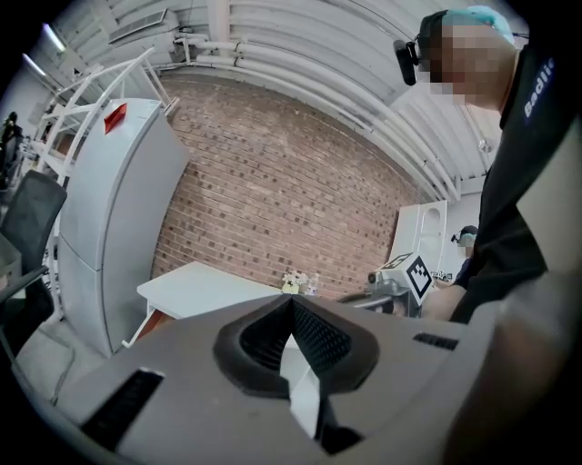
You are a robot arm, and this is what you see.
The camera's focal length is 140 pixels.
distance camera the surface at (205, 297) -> I'd say 57.3 cm.
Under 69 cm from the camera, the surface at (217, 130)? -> no
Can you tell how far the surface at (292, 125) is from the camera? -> 111.9 cm or so.
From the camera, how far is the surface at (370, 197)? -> Roughly 133.0 cm.
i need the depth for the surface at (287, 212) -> It's about 110.8 cm away.
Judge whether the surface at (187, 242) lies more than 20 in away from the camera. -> yes
